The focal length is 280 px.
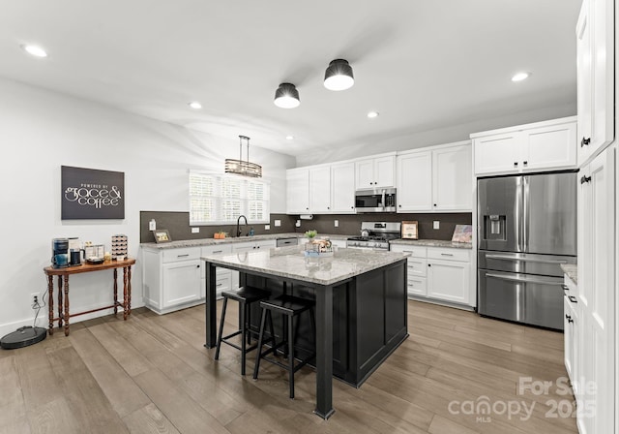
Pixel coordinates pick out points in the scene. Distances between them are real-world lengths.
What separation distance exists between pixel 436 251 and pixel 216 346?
10.4 ft

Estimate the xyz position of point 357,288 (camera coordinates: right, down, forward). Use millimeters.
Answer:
(369, 547, 2172)

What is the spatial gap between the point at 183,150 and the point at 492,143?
449 centimetres

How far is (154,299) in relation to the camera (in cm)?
387

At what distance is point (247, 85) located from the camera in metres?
3.13

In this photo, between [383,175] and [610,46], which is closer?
[610,46]

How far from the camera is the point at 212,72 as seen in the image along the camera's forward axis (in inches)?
112

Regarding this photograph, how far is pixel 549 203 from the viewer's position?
321cm

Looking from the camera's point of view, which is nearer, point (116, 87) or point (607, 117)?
point (607, 117)

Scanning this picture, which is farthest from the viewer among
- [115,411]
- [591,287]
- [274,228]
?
[274,228]

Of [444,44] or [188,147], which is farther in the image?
[188,147]

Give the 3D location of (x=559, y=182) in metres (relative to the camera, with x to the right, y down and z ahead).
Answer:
(2.80, -0.38, 3.15)

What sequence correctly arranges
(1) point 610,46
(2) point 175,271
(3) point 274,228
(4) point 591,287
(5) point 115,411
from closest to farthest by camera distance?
(1) point 610,46, (4) point 591,287, (5) point 115,411, (2) point 175,271, (3) point 274,228

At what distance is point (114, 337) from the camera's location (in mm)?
3053

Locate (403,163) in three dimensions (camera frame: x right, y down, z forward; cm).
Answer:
(156, -89, 468)

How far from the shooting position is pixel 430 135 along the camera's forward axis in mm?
4762

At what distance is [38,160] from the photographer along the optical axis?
10.5ft

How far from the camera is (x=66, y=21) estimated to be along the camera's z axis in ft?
6.97

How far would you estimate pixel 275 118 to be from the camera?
420 centimetres

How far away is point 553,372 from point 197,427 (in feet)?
9.14

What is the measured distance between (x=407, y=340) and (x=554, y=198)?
2.31 metres

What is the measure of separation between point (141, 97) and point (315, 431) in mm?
3869

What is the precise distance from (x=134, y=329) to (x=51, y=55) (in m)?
2.87
